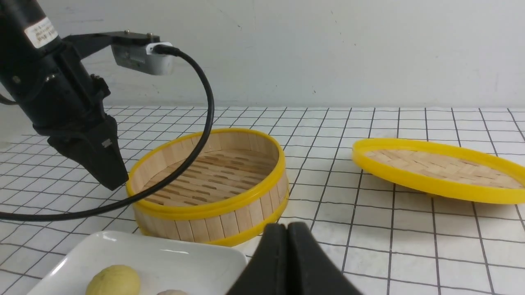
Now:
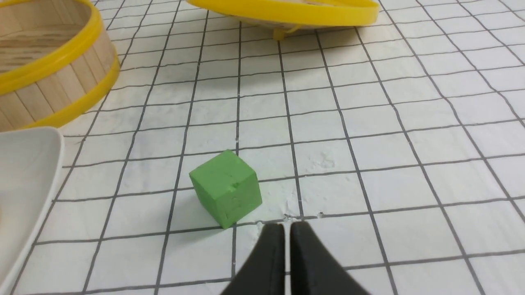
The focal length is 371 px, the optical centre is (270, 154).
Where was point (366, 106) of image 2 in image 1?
out of view
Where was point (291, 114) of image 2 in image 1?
[442, 286]
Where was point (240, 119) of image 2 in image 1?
[391, 278]
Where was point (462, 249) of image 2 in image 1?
out of view
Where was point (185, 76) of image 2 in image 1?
[342, 217]
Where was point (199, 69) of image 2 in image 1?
[355, 213]
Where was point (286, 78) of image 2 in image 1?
[438, 241]
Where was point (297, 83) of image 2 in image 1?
[449, 251]
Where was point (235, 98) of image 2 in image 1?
[387, 252]
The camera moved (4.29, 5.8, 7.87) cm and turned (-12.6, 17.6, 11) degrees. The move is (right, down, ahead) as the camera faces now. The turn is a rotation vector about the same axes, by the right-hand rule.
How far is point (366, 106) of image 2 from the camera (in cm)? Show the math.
Same point in image 1: out of view, so can't triangulate
Depth by eye ≈ 35.4 cm
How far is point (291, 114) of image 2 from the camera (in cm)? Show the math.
Same point in image 1: (442, 286)
Lens distortion: small
Without the rotation = (442, 286) rotated by (12.6, -17.6, -11) degrees = (325, 172)
Parallax in y = 172 - 114 = 58 px
Pixels from centre = 172 - 154 = 18 px
Depth = (focal length · move down - pixels from centre · move ahead) / parallax = (371 · 5.8 - 18 · 7.87) / 58 = (2151.8 - 141.66) / 58 = 2010.14 / 58 = 34.7 cm
